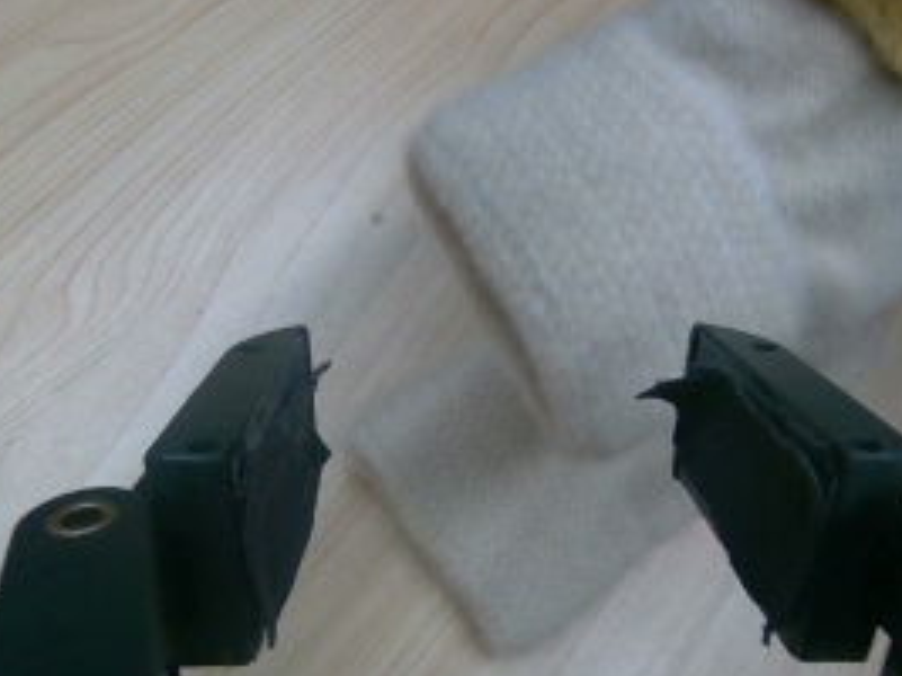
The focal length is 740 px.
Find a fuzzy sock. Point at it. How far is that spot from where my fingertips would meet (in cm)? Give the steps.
Where the fingertips would meet: pixel (482, 364), depth ≈ 10.8 cm
Fuzzy sock: pixel (700, 174), depth ≈ 12.5 cm
Ahead = object depth - fingertip depth = 12.5 - 10.8 = 1.7 cm
Right of the fingertips ≈ 3.8 cm
Down from the fingertips ≈ -3.3 cm
Distance = √(ahead² + right² + down²) = √(1.7² + 3.8² + (-3.3)²) = 5.3 cm
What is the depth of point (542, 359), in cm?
12.5
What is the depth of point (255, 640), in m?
0.081
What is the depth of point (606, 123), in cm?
12.6
